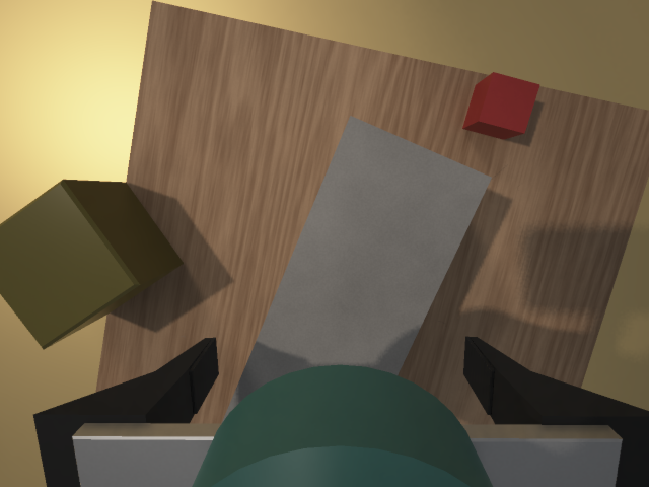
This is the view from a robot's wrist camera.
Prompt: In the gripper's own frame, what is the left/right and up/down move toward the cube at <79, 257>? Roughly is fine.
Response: 0.11 m to the left, 0.04 m up

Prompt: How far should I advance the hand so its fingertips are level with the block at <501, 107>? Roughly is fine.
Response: ~0.06 m

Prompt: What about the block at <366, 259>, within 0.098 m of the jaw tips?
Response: yep

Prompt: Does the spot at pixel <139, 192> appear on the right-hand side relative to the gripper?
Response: nope

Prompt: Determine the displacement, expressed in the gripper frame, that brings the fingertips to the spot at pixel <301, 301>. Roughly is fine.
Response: 0.02 m to the left, 0.02 m up, 0.01 m forward

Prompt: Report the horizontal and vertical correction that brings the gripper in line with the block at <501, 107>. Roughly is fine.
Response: 0.08 m to the right, 0.10 m up

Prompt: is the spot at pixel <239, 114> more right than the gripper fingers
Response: nope

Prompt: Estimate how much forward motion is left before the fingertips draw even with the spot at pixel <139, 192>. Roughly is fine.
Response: ~0.07 m

